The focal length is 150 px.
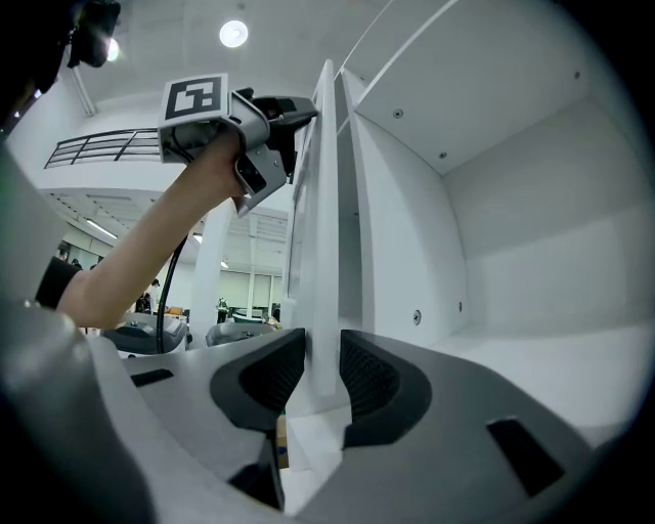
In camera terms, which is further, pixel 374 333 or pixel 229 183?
pixel 229 183

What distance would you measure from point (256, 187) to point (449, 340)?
0.943 ft

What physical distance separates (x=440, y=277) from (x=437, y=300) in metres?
0.031

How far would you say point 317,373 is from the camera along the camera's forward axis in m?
0.096

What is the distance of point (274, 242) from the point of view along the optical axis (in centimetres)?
298.8

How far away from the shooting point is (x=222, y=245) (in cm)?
153.5

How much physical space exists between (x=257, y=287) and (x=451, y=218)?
576.7cm

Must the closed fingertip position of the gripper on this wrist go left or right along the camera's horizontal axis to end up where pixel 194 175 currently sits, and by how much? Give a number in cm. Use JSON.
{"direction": "left", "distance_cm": 11.9}

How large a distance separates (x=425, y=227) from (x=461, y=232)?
14.1cm

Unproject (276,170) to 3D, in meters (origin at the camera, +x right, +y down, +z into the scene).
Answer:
(-0.050, -0.093, 0.148)

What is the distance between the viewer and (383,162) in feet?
0.539

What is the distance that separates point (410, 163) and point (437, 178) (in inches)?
4.01

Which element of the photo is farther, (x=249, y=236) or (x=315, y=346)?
(x=249, y=236)

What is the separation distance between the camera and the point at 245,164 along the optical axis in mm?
133

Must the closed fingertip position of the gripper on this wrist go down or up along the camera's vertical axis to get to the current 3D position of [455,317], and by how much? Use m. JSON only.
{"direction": "down", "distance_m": 0.031}

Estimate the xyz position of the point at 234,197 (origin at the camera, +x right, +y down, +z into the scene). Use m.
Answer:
(-0.110, -0.076, 0.169)

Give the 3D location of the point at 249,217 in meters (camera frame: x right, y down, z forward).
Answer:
(-1.099, -0.604, 2.113)

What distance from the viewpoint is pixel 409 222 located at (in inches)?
6.23

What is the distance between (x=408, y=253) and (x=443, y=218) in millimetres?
143

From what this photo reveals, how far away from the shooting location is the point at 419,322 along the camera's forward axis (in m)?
0.133

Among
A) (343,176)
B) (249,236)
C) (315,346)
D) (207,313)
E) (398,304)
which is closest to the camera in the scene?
(315,346)

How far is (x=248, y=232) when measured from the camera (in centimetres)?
259.0

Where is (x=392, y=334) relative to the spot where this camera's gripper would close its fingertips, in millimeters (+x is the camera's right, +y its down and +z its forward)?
(67, 13, 15)

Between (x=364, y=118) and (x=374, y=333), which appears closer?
(x=374, y=333)

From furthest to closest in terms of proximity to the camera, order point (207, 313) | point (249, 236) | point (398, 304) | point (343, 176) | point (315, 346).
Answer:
1. point (249, 236)
2. point (207, 313)
3. point (343, 176)
4. point (398, 304)
5. point (315, 346)

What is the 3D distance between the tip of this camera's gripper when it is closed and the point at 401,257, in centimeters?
10.2

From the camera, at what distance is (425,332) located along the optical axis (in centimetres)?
14.1
